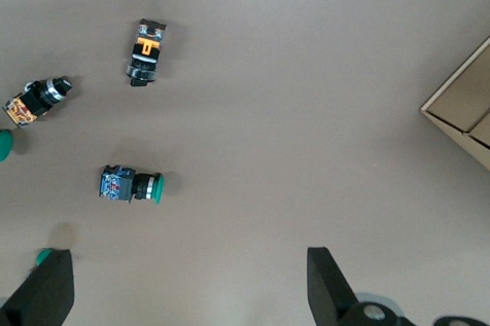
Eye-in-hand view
<question>Need the left-right offset of the tan cardboard box seen at (487, 107) wrt the fingertips. Roughly is fine.</question>
<answer>0.31 m right</answer>
<question>Would moving the gripper 0.66 m in its pointing direction leave it still before the tan cardboard box seen at (487, 107)?</question>
<answer>no</answer>
<question>Up or down relative to the camera picture to get the arm pointing at the tan cardboard box seen at (487, 107)?</question>
<answer>up</answer>
